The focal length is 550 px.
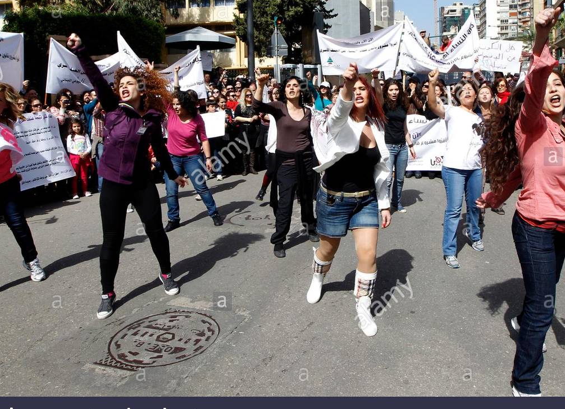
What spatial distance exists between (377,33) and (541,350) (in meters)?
8.27

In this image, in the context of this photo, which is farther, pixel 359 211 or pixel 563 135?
pixel 359 211

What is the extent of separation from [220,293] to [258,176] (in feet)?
24.6

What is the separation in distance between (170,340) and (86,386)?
0.73 m

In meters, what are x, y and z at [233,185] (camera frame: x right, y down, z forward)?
(-1.00, -0.39, 11.37)

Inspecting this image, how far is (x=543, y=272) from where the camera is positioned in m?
3.16

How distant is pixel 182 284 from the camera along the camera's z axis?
17.5ft

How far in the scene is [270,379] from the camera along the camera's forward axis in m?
3.50

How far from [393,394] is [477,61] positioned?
258 inches

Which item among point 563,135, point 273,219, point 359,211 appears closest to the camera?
point 563,135

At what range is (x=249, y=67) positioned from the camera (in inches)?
577

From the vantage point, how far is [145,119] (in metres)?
4.81

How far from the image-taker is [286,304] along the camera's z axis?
4.74 meters

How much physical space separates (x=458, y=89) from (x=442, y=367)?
3498mm

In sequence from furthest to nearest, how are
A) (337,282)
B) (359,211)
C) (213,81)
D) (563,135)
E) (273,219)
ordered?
1. (213,81)
2. (273,219)
3. (337,282)
4. (359,211)
5. (563,135)

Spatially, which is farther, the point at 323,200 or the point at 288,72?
the point at 288,72

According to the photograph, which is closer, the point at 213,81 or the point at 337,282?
the point at 337,282

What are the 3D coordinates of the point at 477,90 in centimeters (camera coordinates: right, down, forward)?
(213, -125, 598)

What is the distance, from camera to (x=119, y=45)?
9.29 m

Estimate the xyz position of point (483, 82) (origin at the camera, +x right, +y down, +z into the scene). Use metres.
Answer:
(2.34, -1.43, 6.38)

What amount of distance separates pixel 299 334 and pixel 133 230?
13.4 feet

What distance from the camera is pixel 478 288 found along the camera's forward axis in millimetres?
5033

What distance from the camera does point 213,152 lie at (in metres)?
12.9
